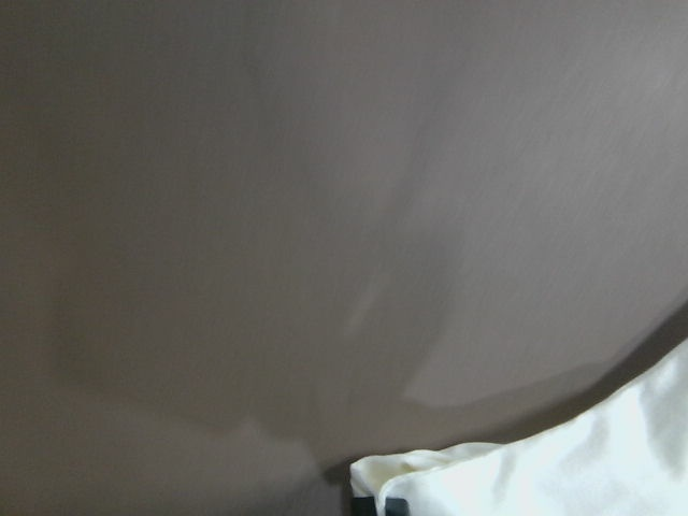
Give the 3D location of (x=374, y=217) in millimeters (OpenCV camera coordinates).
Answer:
(10, -14, 167)

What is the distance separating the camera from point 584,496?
174mm

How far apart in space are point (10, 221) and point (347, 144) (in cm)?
10.5

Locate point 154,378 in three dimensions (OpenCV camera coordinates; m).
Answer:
(-0.060, 0.037, 0.158)

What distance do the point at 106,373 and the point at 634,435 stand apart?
18.0 cm

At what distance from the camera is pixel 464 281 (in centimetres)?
17.3

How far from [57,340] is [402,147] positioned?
125 mm

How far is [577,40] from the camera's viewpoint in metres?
0.175

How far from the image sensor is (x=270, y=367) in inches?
6.44

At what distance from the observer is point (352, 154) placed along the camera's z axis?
16.4 centimetres

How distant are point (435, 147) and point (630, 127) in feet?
0.242

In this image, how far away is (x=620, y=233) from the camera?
0.592ft

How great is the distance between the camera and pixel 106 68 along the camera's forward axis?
150 millimetres

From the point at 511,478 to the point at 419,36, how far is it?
0.496ft

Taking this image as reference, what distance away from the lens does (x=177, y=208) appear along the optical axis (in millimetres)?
156

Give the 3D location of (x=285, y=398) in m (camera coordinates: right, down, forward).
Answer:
(-0.019, 0.045, 0.165)

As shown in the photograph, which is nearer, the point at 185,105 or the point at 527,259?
the point at 185,105

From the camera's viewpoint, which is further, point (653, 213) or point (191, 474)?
point (653, 213)

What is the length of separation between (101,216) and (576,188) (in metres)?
0.159

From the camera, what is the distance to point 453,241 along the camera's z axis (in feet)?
0.562
